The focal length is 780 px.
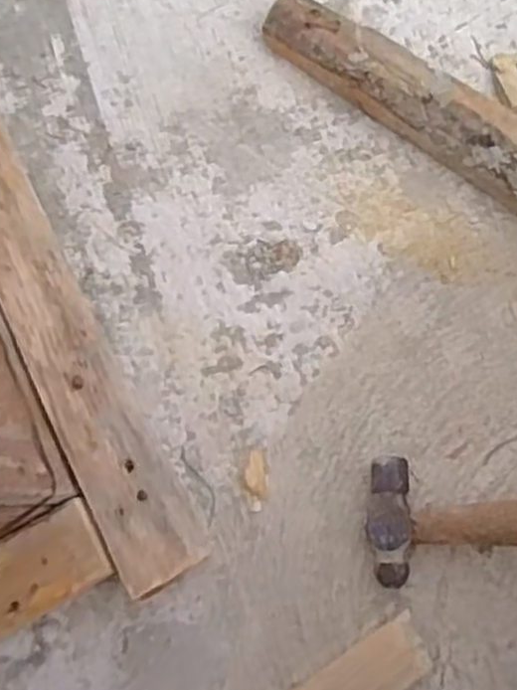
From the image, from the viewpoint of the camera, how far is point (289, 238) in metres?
0.581

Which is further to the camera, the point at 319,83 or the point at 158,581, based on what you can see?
the point at 319,83

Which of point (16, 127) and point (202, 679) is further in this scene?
point (16, 127)

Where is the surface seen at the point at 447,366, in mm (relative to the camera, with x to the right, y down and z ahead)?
(135, 15, 549)

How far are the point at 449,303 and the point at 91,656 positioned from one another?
12.99 inches

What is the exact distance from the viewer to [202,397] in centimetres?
56.4

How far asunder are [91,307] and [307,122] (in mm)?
215

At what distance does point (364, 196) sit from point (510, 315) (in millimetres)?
141

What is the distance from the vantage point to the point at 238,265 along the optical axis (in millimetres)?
581

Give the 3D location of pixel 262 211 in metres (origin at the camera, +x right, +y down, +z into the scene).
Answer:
(0.004, -0.102, 0.586)

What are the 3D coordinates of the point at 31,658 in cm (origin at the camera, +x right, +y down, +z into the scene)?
(-14.0, 19.4, 54.2)

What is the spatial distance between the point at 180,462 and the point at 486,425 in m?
0.213

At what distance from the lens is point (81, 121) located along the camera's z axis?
61.4 centimetres

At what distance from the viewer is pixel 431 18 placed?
60.2cm

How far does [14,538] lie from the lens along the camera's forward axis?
516 mm

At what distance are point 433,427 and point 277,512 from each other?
4.76 inches

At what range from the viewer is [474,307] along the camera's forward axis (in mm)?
554

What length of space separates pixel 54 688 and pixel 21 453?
0.542ft

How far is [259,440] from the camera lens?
55.2cm

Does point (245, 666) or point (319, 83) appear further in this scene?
point (319, 83)

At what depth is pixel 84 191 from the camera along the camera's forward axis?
0.601m
